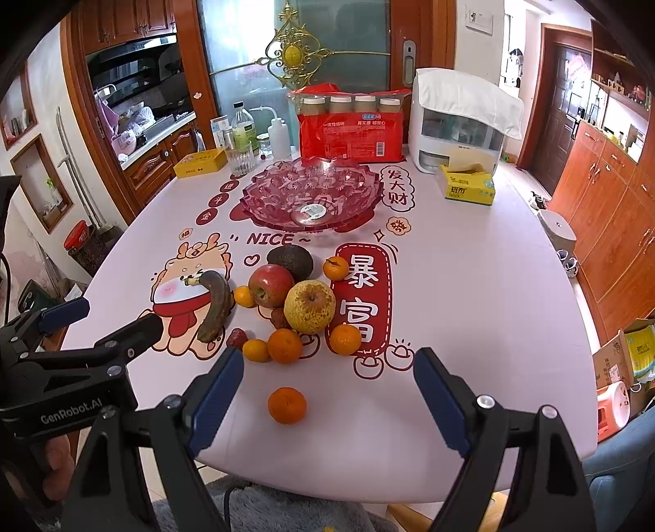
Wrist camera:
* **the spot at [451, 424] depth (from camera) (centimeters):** 7.4
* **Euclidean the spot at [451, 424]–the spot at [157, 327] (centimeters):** 15.8
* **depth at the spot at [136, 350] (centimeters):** 10.0
